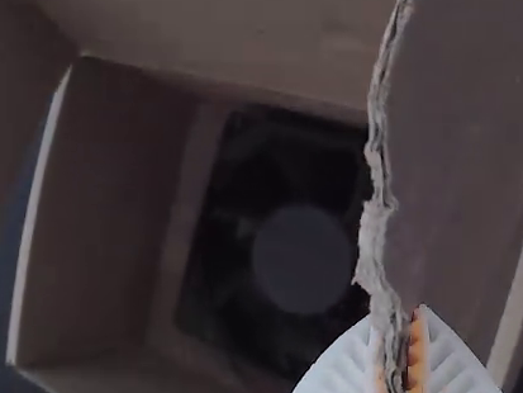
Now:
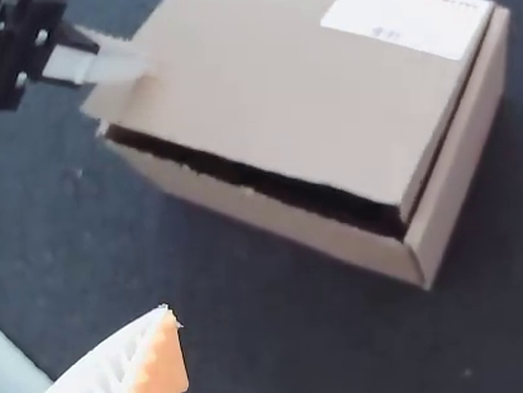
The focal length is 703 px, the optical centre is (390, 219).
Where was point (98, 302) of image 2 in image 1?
out of view
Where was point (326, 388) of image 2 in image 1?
out of view
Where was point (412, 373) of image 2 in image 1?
out of view
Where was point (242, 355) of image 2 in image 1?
out of view
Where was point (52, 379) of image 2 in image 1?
out of view
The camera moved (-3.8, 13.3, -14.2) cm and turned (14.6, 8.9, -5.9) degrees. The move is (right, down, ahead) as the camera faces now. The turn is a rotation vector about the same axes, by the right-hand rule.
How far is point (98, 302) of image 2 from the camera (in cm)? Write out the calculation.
Match in image 1: out of view, so can't triangulate
Estimated depth ≈ 39.2 cm
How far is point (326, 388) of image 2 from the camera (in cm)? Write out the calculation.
Match in image 1: out of view, so can't triangulate
Estimated depth ≈ 36.2 cm
